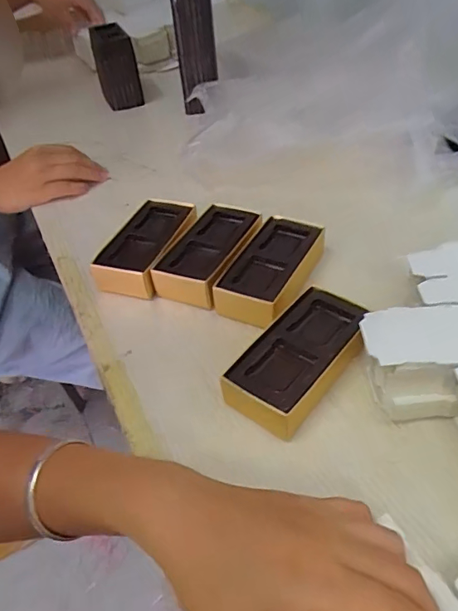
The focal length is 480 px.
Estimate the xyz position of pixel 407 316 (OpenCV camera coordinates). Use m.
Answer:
(0.122, 0.008, 0.324)

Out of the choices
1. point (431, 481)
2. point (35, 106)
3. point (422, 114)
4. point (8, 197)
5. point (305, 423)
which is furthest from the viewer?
point (35, 106)

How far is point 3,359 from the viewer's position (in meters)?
0.821

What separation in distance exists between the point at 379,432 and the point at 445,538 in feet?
0.231

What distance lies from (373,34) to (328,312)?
1.113ft

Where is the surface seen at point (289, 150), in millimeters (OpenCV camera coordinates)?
(69, -176, 544)

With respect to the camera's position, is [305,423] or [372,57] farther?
[372,57]

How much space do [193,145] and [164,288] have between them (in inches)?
8.30

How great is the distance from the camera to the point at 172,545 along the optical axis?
22.1cm

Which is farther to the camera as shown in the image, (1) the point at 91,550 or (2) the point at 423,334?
(1) the point at 91,550

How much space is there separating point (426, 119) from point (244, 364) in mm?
348

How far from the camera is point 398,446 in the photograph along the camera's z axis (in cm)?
30.7

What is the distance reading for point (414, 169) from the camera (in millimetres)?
513

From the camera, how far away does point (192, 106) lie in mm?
679

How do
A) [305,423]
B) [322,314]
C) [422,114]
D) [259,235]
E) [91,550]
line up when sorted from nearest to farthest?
[305,423] < [322,314] < [259,235] < [422,114] < [91,550]

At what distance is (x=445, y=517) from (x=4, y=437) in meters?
0.272

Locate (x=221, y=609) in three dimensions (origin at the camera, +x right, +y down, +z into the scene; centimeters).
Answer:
(-0.3, 12.7, 20.0)

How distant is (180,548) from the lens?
219 millimetres

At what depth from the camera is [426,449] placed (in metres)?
0.304

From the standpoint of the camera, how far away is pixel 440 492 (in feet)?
0.933

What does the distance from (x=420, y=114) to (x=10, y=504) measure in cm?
50.3

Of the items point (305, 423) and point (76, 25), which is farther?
point (76, 25)

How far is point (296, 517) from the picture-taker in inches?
8.88
